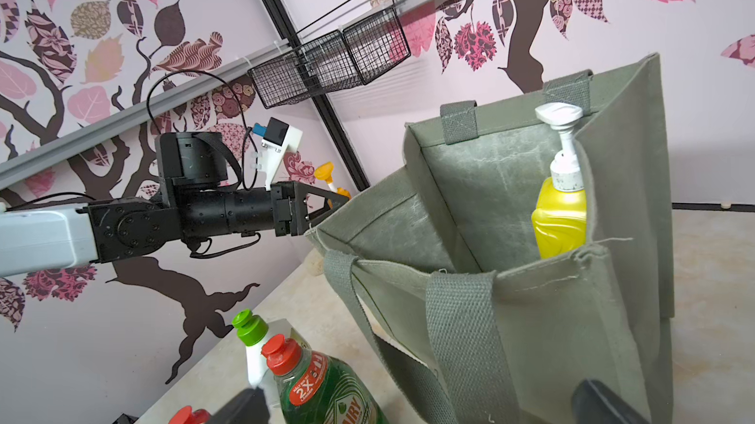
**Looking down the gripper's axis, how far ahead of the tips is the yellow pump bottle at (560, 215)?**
7.6 inches

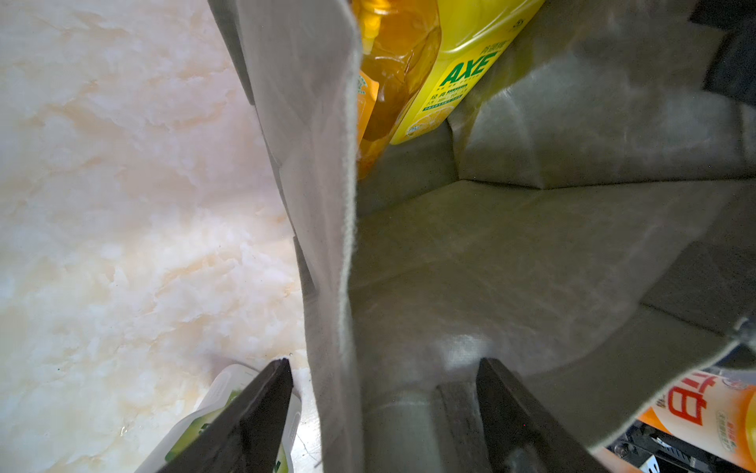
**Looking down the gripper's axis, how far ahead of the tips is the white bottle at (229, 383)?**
3.7 inches

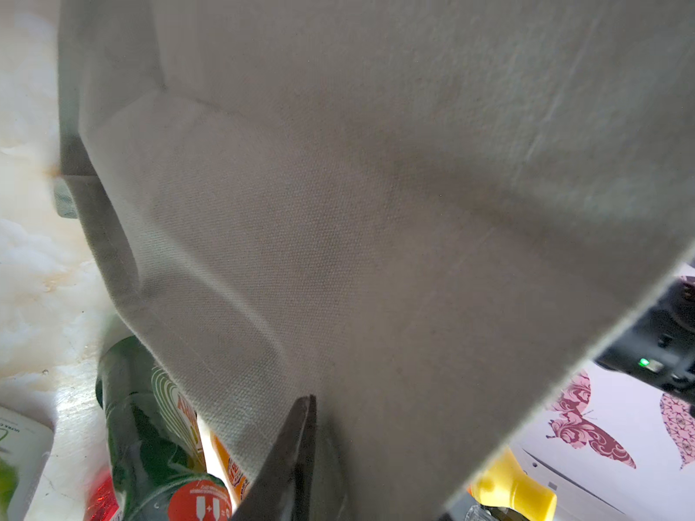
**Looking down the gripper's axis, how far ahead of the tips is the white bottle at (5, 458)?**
1.6 inches

